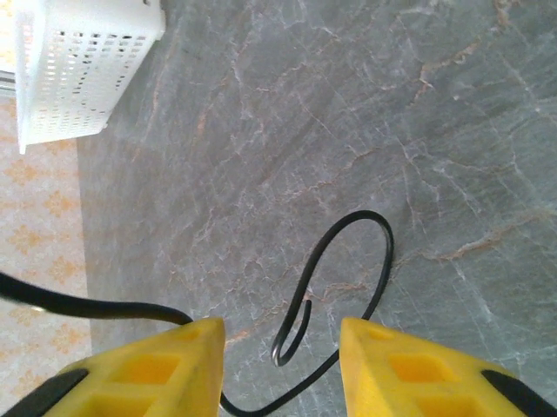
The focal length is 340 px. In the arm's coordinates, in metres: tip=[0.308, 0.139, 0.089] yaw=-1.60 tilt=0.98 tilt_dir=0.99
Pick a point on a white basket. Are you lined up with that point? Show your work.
White basket: pixel (82, 49)
Going straight down, the gripper lands at: (423, 290)
Offset right in the image ≈ -0.278 m
Offset up in the image ≈ 0.175 m
Image right, in the arm's axes = (cos(yaw), sin(yaw)) = (cos(-1.60), sin(-1.60)) = (-0.029, -1.000)
Image up, in the arm's axes = (-sin(yaw), cos(yaw)) = (1.000, -0.029)
Move = offset right · image right + offset up · image up = -0.278 · (-0.029, -1.000) + 0.175 · (1.000, -0.029) = (0.183, 0.273) m
Target = tip + move = (0.308, 0.139) + (0.183, 0.273) = (0.491, 0.412) m
Length of the move = √(0.183² + 0.273²) = 0.329 m
Lined up (within 0.02 m)? 0.329 ≥ 0.02, so no
